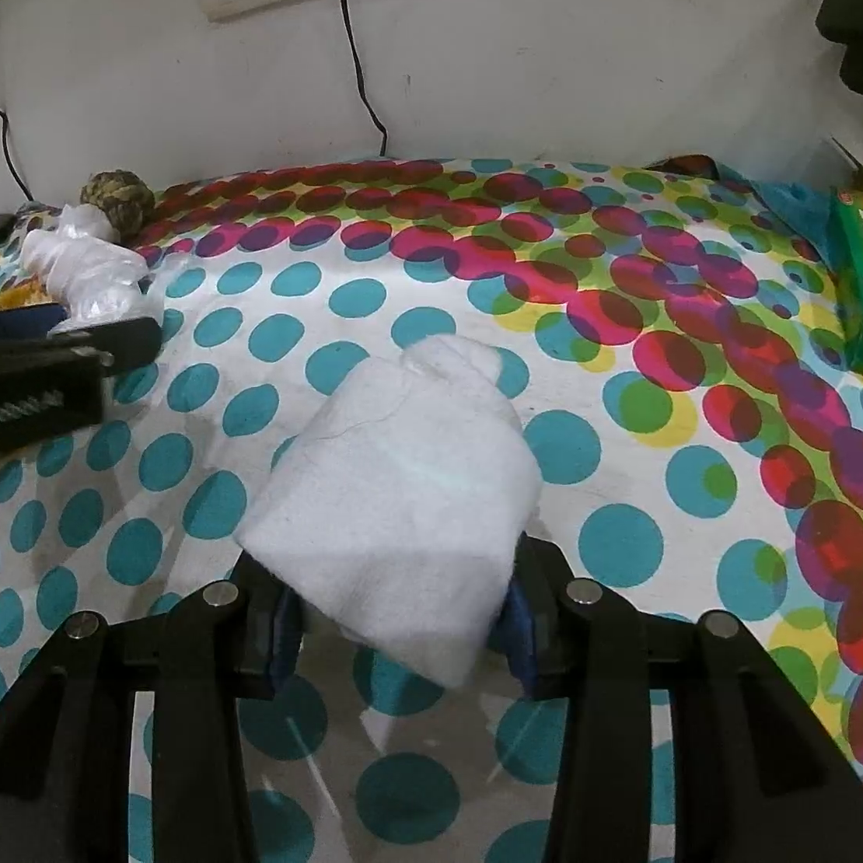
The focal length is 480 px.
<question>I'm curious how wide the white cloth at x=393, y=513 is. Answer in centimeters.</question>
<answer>4.7</answer>
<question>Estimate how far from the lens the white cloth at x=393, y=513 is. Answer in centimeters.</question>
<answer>8.1</answer>
